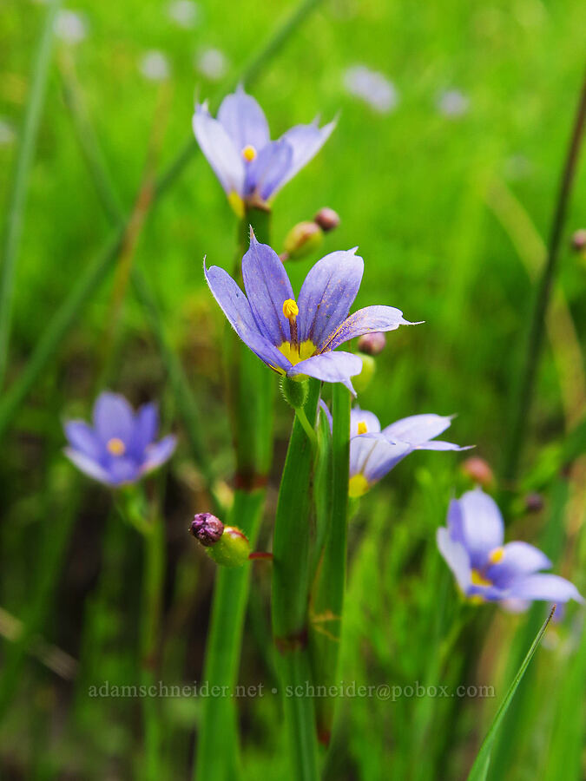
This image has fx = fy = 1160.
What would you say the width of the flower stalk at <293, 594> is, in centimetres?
0.3 centimetres

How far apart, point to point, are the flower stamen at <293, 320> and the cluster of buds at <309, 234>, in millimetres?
24 millimetres

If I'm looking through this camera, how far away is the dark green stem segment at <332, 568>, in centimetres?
10.8 centimetres

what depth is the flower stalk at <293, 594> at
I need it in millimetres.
106 millimetres

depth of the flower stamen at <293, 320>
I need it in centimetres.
10.8 centimetres

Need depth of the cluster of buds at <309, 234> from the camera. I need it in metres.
0.130 metres

